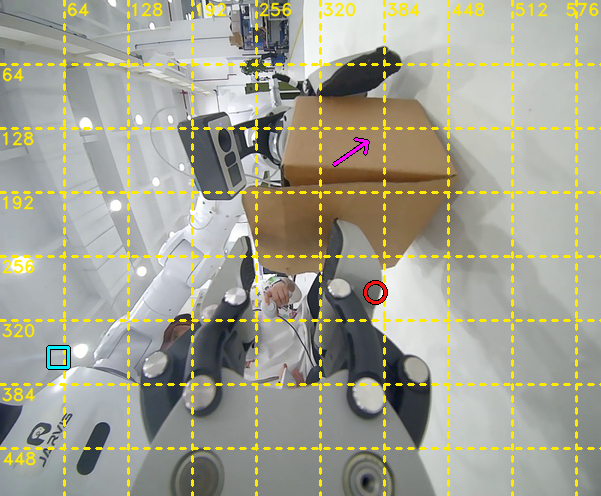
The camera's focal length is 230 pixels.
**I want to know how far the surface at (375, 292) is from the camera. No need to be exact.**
Around 0.09m.

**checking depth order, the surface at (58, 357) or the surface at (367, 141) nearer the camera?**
The surface at (367, 141) is closer to the camera.

